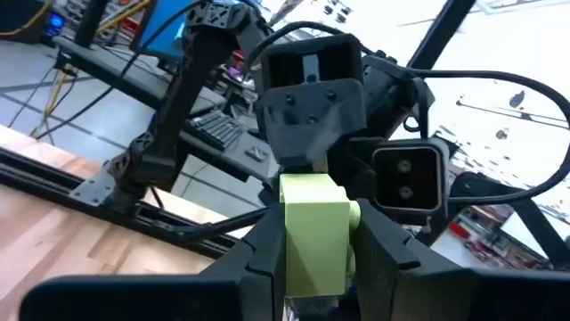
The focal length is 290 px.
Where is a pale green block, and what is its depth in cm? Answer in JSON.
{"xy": [315, 200], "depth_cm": 8.8}
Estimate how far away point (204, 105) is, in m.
1.208
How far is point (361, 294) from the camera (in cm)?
8.3
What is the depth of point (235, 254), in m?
0.066
